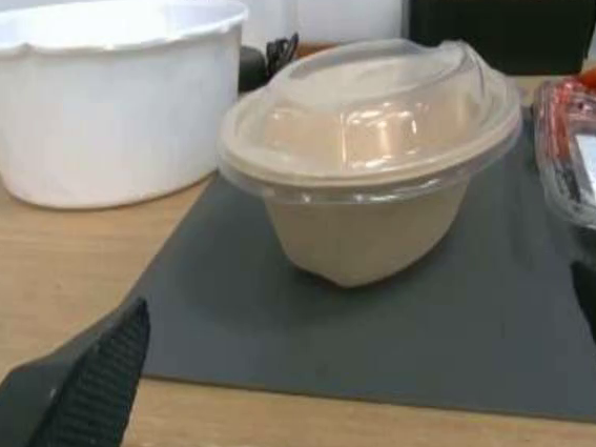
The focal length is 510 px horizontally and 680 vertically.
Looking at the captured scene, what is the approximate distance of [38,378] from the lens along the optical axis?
0.09m

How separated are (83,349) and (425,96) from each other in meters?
0.20

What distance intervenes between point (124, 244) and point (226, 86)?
0.13 m

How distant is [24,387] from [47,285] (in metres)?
0.24

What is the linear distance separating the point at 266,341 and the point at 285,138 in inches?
2.86

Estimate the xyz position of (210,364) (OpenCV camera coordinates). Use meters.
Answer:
(-0.040, 0.048, 0.233)

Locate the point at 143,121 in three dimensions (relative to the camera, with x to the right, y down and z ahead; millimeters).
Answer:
(-106, -52, 357)

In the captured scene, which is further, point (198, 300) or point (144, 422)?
point (198, 300)

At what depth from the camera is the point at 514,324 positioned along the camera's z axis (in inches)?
9.49

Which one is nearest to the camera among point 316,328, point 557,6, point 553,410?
point 553,410

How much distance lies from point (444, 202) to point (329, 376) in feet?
0.30

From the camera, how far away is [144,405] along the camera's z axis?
21.7cm

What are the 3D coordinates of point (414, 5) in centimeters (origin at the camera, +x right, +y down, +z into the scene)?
(14.5, -20.2, 63.7)

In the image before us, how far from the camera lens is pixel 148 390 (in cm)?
22.4

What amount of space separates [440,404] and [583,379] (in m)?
0.06

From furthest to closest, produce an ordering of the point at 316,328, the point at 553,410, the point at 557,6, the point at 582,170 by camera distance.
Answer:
1. the point at 557,6
2. the point at 582,170
3. the point at 316,328
4. the point at 553,410

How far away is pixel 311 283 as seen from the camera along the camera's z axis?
0.924ft

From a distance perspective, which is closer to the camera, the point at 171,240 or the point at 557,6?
the point at 171,240

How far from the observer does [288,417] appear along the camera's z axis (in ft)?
0.68

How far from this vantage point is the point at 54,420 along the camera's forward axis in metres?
0.08

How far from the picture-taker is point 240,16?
39.8 centimetres

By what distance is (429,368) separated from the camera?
0.22 meters
